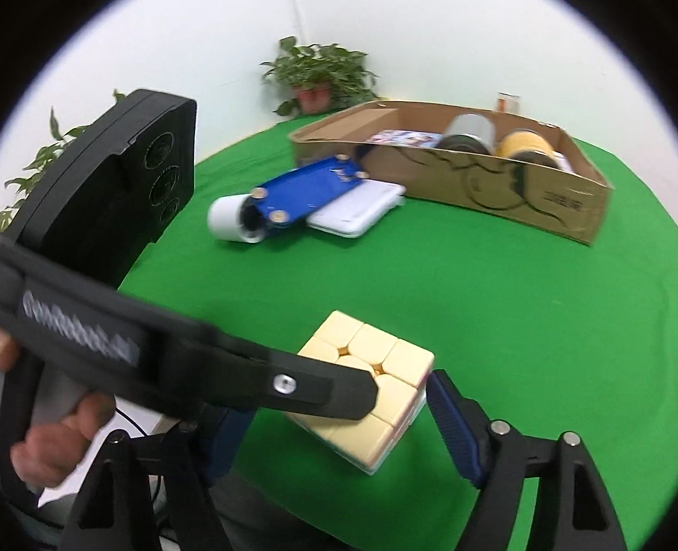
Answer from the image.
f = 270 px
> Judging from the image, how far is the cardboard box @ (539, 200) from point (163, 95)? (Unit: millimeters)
314 mm
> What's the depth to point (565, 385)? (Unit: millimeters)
123 mm
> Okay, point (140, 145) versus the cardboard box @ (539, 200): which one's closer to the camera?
point (140, 145)
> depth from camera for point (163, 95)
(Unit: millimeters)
68 mm
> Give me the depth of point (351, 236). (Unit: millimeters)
258 mm
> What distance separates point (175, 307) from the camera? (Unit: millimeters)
246 mm
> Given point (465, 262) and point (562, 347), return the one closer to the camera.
point (562, 347)
